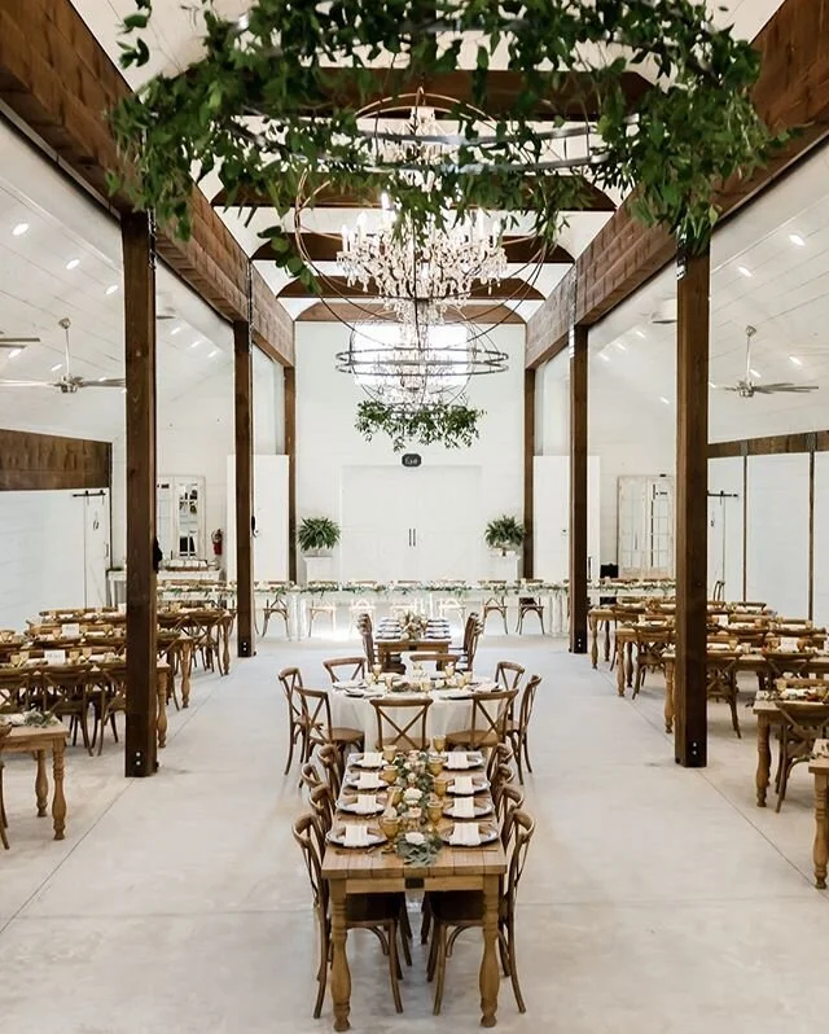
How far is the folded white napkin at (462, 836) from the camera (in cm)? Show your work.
Edge pixels: (448, 837), (480, 837)
True span ≈ 15.2 cm
Span in the image = 480 - 448 = 32 px
Focal length ≈ 1080 px
Depth = focal length * true span / span in the image = 1080 * 15.2 / 32 = 513.0 cm
